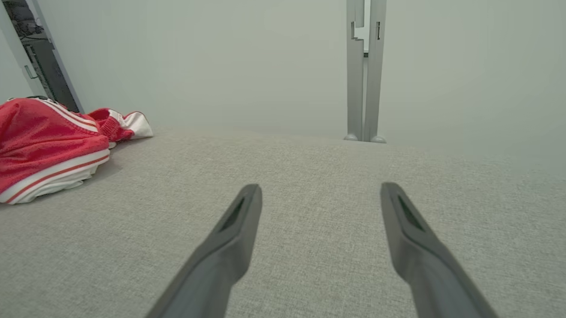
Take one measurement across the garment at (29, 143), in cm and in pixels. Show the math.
Physical size: about 11.6 cm
Endpoints: (17, 98), (43, 195)
Apparent size = sqrt((43 - 17)^2 + (195 - 98)^2) = 100 px
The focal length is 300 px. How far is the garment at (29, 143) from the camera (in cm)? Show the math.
Depth = focal length * physical size / apparent size = 300 * 11.6 / 100 = 34.8 cm
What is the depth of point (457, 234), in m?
0.255
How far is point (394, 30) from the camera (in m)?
0.611
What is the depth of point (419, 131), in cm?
69.6
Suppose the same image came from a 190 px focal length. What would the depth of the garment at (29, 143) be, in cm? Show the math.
Depth = focal length * physical size / apparent size = 190 * 11.6 / 100 = 22.0 cm
